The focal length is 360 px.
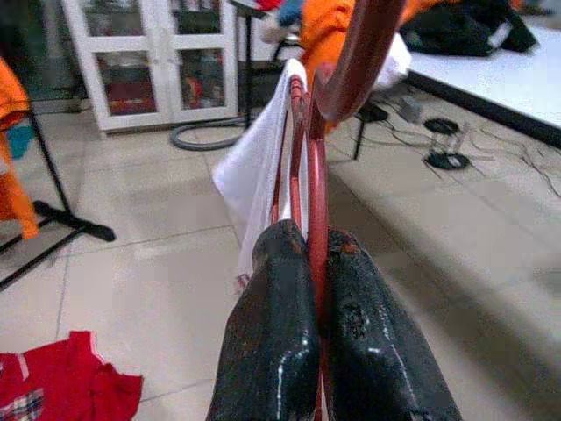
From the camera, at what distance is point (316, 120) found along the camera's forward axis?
7.5cm

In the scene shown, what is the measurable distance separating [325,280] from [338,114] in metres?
0.033

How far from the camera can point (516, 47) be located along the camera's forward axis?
0.670m

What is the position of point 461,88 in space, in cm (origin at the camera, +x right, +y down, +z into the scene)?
(25.2, -16.6, 48.6)

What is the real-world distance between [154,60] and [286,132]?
1.682 metres

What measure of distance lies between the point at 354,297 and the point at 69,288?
1.174 m

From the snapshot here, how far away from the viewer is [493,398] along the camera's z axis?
0.819 m

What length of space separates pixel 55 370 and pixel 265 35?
0.925 metres

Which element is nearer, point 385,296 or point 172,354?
point 385,296

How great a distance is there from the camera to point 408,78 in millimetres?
558

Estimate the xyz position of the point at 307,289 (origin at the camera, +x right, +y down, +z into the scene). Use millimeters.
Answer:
(5, 15, 63)

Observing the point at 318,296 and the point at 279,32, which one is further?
the point at 279,32

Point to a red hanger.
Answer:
[317, 189]

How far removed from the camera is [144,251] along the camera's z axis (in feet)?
3.775

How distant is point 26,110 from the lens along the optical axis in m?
0.801

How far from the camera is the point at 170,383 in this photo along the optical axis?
2.703ft

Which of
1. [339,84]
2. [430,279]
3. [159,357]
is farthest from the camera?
[430,279]

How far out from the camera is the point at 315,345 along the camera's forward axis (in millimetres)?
56
